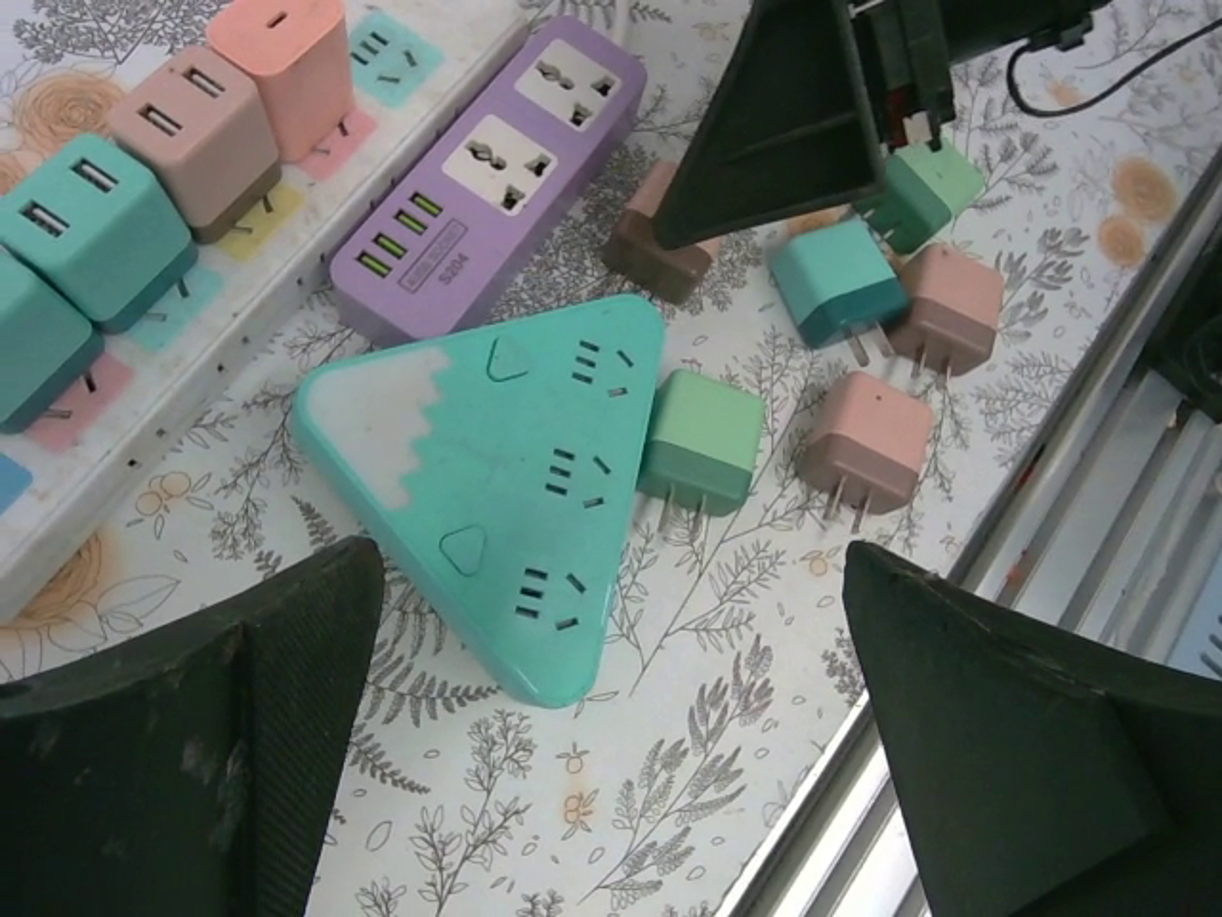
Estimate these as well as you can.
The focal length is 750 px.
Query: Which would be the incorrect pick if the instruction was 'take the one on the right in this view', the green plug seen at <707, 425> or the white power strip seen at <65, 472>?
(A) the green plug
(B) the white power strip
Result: B
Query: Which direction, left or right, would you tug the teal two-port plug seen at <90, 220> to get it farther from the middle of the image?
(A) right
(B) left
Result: B
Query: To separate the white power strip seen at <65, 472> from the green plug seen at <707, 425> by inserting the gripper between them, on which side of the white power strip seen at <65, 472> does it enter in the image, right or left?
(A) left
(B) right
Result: B
